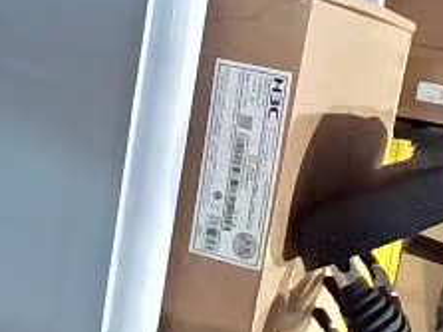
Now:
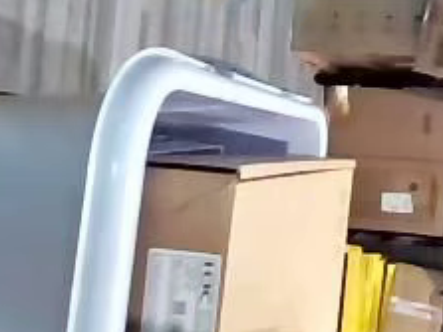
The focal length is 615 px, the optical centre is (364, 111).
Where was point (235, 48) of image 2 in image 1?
out of view
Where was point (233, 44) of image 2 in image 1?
out of view
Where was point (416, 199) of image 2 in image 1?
out of view
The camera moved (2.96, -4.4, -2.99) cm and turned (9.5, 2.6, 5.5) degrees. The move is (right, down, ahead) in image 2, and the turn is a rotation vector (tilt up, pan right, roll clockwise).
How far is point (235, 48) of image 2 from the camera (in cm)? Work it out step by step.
Same point in image 1: out of view, so can't triangulate
Depth ≈ 146.5 cm
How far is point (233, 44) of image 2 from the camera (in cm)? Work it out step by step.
Same point in image 1: out of view, so can't triangulate
Depth ≈ 145.1 cm
